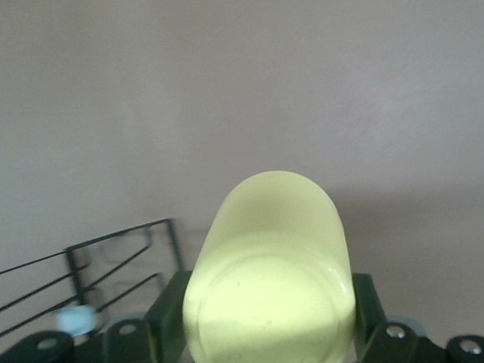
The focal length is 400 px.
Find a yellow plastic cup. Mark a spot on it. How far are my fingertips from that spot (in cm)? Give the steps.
Where the fingertips would meet: at (275, 292), depth ≈ 16.4 cm
Yellow plastic cup: at (271, 300), depth ≈ 12.7 cm
Forward = object depth - fingertip depth = 12.7 - 16.4 = -3.7 cm
Right of the fingertips ≈ 0.1 cm
Down from the fingertips ≈ -1.1 cm
Total distance = √(forward² + right² + down²) = √((-3.7)² + 0.1² + (-1.1)²) = 3.9 cm
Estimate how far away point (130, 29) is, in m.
0.43
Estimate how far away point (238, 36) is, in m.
0.41
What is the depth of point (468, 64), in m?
0.36
